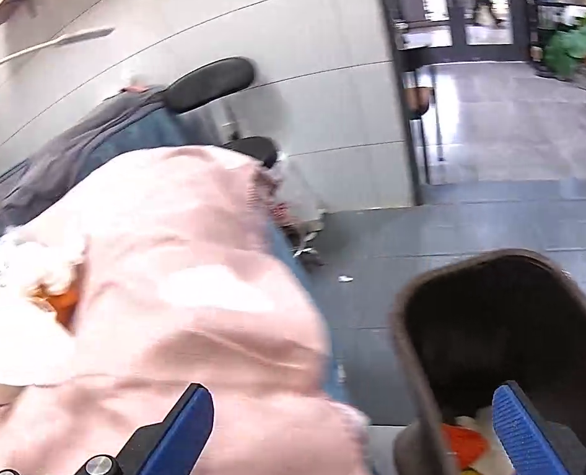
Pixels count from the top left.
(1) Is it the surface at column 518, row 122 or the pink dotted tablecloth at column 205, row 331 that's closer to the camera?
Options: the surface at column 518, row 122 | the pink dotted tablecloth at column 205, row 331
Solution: the pink dotted tablecloth at column 205, row 331
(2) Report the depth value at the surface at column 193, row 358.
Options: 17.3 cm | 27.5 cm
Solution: 17.3 cm
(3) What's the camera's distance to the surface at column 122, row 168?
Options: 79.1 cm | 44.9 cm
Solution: 44.9 cm
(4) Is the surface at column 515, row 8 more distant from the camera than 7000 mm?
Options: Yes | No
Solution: No
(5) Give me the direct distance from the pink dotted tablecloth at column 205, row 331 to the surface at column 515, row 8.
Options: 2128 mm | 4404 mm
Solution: 4404 mm
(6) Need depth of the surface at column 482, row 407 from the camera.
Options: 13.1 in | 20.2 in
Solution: 20.2 in
